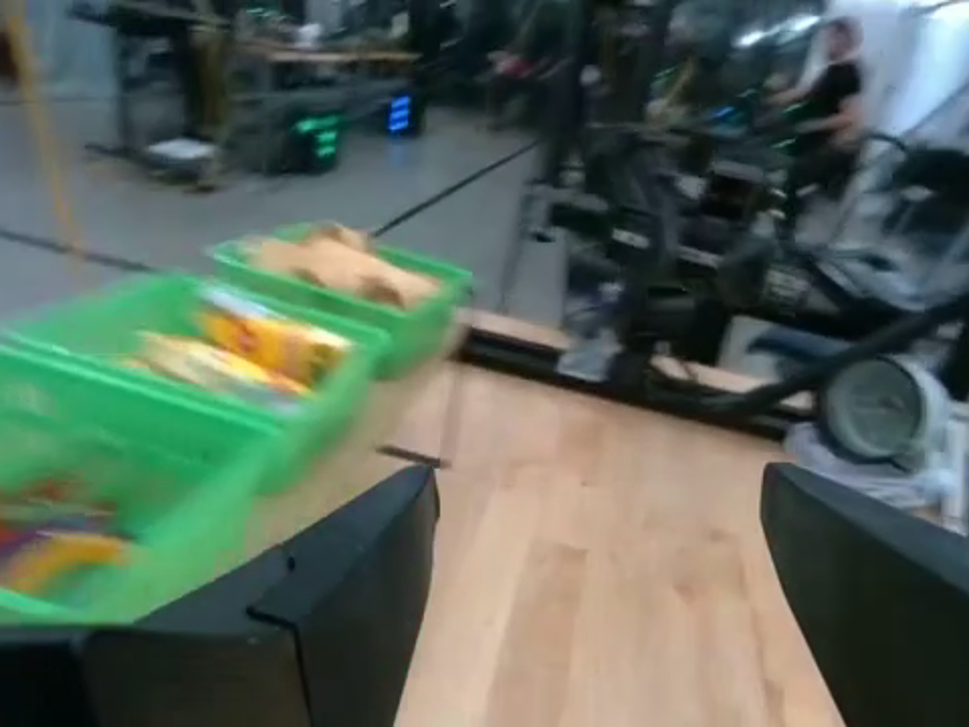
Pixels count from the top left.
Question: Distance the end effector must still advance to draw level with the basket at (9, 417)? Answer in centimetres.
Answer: I'd say 16.3 centimetres.

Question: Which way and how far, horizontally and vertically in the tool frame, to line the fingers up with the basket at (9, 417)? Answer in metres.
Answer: The gripper should go 0.246 metres left and 0.061 metres down.

